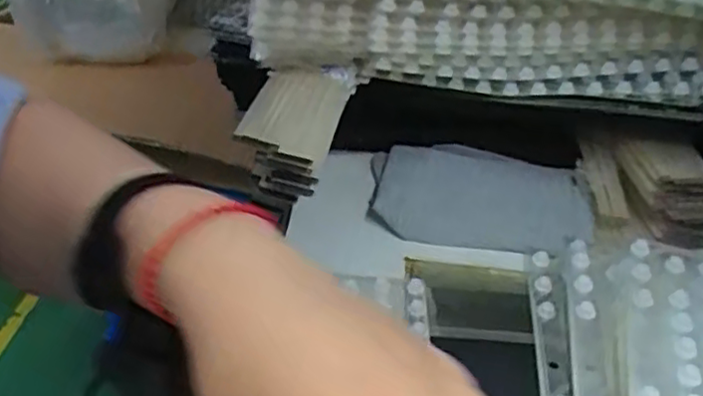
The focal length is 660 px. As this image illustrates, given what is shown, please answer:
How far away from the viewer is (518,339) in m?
0.39

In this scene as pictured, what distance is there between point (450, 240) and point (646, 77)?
18.6 cm

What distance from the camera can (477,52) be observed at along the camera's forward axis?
452 mm

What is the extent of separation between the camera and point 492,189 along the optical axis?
0.50 meters

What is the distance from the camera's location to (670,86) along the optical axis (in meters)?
0.48

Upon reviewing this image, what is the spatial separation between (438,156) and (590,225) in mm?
124

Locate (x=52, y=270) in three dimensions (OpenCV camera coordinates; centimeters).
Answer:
(-14.4, 3.5, 31.9)

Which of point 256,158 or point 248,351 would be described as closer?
point 248,351

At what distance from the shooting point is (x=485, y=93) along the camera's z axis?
46.8 centimetres

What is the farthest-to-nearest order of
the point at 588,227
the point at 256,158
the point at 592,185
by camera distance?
1. the point at 592,185
2. the point at 588,227
3. the point at 256,158

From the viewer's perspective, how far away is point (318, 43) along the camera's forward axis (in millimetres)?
449

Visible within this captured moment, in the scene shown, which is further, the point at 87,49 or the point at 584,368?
the point at 87,49

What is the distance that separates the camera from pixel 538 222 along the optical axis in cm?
46.8

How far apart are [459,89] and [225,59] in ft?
0.56

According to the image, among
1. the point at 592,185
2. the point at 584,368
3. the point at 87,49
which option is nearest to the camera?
the point at 584,368

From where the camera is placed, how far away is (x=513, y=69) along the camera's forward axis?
1.522 feet

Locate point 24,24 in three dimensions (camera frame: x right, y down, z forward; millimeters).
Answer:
(-469, -249, 952)

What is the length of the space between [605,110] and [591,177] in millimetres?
82

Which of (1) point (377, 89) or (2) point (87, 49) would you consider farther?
(2) point (87, 49)

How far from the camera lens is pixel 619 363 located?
337mm

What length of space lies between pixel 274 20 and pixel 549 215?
0.23 metres

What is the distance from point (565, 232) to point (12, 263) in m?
0.35

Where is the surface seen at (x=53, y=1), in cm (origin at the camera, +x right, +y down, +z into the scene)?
(-40.4, -26.6, 90.0)
